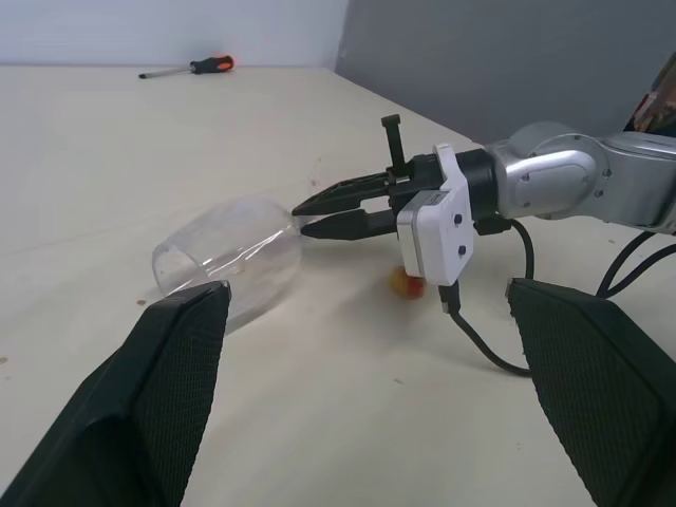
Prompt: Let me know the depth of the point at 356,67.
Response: 894 millimeters.

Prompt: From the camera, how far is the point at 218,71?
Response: I'd estimate 691 millimeters.

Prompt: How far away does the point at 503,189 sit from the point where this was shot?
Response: 259 millimeters, roughly.

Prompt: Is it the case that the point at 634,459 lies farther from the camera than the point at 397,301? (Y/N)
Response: N.

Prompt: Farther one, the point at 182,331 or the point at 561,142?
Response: the point at 561,142

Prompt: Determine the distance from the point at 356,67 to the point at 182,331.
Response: About 923 millimeters, straight-line.

